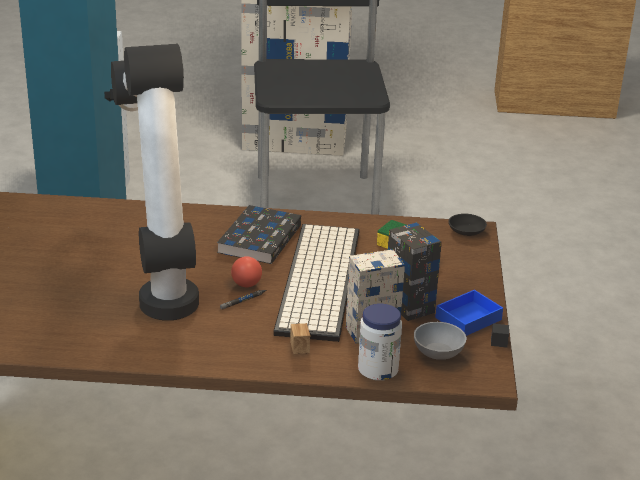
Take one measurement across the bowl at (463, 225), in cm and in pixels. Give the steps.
Real size ≈ 8.4 cm
Opposite edges: (449, 225), (486, 225)
Size in pixels = 486 − 449 = 37 px
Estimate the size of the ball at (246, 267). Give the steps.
Real size ≈ 6.2 cm
Opposite edges: (246, 256), (246, 286)
Size in pixels = 286 − 256 = 30 px
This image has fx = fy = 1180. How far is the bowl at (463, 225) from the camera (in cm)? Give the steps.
Distance from the camera = focal length × real size ÷ size in pixels = 1180 × 8.4 ÷ 37 = 267.9 cm
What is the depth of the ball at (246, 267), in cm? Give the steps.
Distance from the camera = focal length × real size ÷ size in pixels = 1180 × 6.2 ÷ 30 = 243.9 cm
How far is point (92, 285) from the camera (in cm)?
244.8
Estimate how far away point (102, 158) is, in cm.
340.3
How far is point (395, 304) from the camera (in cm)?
227.8
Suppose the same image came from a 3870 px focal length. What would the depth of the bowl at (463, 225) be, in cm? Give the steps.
Distance from the camera = focal length × real size ÷ size in pixels = 3870 × 8.4 ÷ 37 = 878.6 cm
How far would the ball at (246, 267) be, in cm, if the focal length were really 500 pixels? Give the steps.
Distance from the camera = focal length × real size ÷ size in pixels = 500 × 6.2 ÷ 30 = 103.3 cm
